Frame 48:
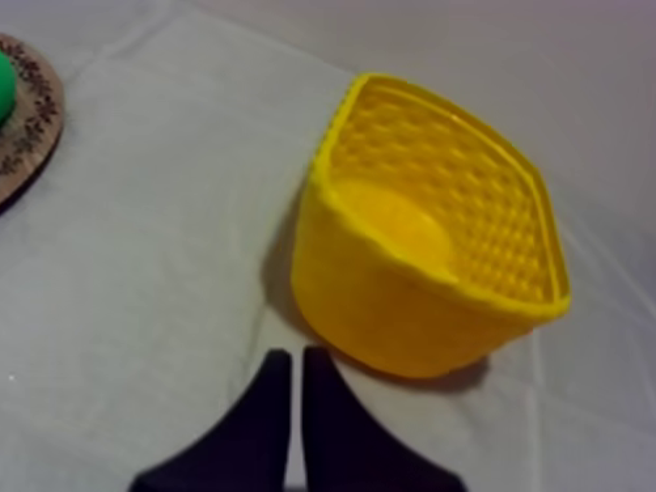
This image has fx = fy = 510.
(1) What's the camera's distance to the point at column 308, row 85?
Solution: It's roughly 557 mm from the lens.
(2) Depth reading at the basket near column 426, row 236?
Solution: Looks like 448 mm.
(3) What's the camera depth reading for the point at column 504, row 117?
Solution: About 642 mm from the camera.
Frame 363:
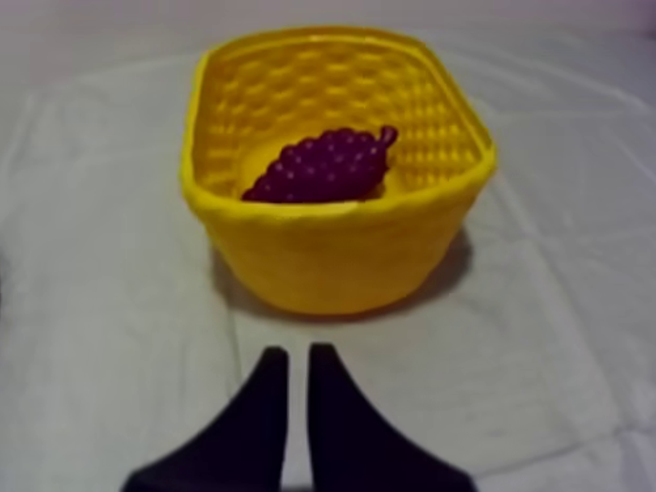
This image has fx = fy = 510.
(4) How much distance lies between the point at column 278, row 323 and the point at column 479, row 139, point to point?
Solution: Somewhere around 173 mm.
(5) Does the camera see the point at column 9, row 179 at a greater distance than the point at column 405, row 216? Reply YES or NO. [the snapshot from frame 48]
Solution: NO
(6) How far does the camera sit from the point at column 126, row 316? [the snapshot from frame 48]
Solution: Somewhere near 284 mm.
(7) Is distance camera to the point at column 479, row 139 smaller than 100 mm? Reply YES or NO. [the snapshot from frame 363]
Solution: NO
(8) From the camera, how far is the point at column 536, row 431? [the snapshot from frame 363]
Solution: Approximately 268 mm.
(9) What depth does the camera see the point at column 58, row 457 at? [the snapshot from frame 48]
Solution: It's roughly 212 mm from the lens.
